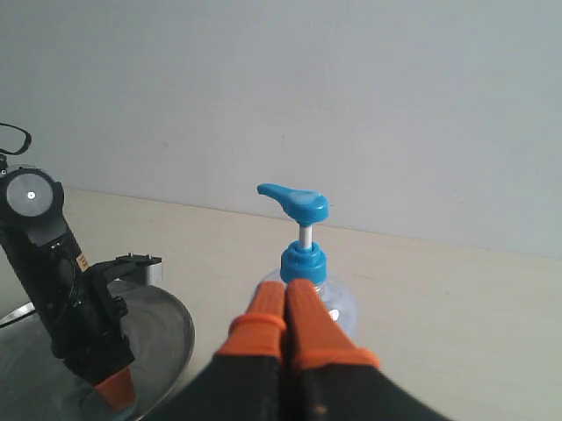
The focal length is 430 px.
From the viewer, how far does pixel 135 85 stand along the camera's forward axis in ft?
2.574

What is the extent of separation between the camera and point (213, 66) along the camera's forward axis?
28.43 inches

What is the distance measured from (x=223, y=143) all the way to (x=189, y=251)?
203mm

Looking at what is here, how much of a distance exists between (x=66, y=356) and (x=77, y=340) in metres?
0.020

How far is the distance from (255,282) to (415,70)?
1.280 ft

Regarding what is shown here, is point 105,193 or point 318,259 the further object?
point 105,193

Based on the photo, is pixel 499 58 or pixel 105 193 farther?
pixel 105 193

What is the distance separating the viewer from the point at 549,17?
0.550 m

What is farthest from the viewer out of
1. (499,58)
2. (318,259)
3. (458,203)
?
(458,203)

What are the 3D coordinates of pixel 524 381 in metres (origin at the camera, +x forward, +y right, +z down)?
(0.485, 0.272, 0.209)

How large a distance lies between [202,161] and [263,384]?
0.767 m

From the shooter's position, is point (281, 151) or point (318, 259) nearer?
point (318, 259)

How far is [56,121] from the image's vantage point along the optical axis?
87.9 centimetres

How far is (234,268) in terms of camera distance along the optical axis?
0.686 meters

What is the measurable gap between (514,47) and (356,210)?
1.119 ft

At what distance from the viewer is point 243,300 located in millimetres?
617

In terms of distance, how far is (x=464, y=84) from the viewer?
61.7 centimetres

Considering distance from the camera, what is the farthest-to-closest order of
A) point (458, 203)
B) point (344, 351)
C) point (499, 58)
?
point (458, 203) > point (499, 58) > point (344, 351)

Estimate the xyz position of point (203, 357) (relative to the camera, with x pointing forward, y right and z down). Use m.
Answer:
(0.524, -0.092, 0.197)

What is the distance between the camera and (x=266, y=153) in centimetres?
76.9

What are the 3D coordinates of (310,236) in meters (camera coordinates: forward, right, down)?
(0.316, 0.023, 0.031)

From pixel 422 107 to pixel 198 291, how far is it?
431 mm

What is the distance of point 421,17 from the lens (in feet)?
1.948
